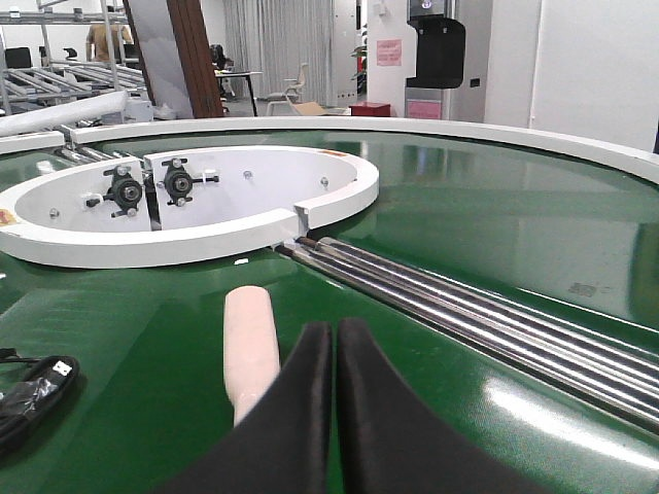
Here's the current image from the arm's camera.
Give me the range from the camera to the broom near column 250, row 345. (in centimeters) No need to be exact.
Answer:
About 35 centimeters
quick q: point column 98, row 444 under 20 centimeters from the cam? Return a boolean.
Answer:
False
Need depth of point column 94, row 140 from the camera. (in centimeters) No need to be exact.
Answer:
About 150 centimeters
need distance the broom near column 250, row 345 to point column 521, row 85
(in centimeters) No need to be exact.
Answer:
About 352 centimeters
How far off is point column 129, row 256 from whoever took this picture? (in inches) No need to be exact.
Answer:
About 24 inches
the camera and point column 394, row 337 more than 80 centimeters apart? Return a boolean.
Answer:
False
